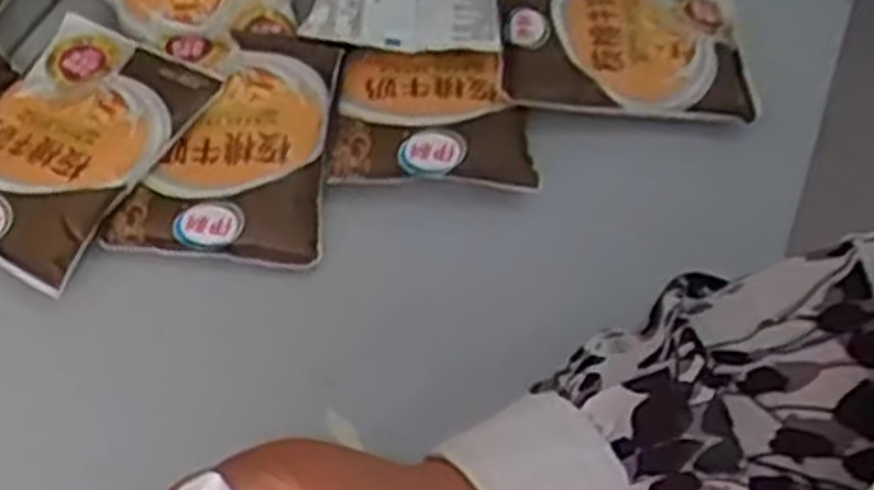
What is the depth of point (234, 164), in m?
0.511
